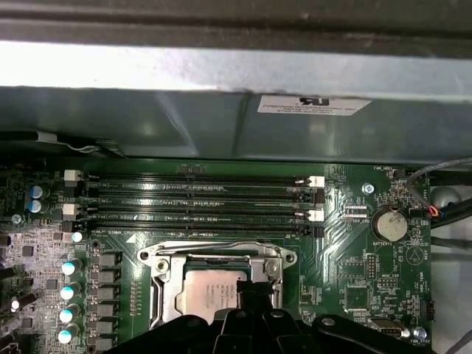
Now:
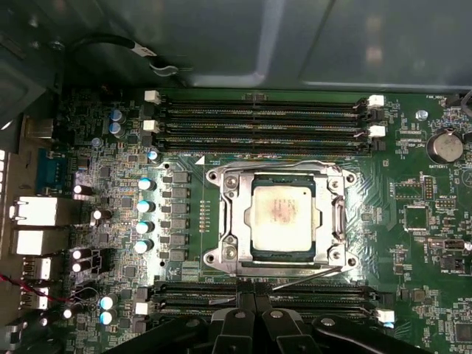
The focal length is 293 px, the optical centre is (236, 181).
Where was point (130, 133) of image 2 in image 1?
[56, 207]
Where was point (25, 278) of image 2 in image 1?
out of view
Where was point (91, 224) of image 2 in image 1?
[13, 308]
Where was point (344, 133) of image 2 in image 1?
[284, 211]
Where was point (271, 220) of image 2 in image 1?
[203, 307]
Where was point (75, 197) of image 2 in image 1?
out of view
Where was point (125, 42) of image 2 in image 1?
[28, 135]
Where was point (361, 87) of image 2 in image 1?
[305, 159]
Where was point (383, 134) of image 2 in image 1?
[321, 219]
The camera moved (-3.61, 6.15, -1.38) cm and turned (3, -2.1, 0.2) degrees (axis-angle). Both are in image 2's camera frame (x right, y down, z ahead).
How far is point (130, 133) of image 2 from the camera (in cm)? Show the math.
Same point in image 1: (56, 207)
Lens distortion: small
Without the rotation = (56, 207) rotated by (-3, 2.1, -0.2) degrees = (70, 222)
Shift in y = 222 - 133 = 89 px
Pixels from centre = 222 - 181 = 41 px
Depth = (focal length × move down - pixels from centre × move ahead) / shift = (293 × 6.15 - 41 × (-1.38)) / 89 = (1801.95 - (-56.58)) / 89 = 1858.53 / 89 = 20.9 cm
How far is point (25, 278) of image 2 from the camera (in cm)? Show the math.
Same point in image 1: out of view, so can't triangulate
Depth by eye ≈ 17.8 cm
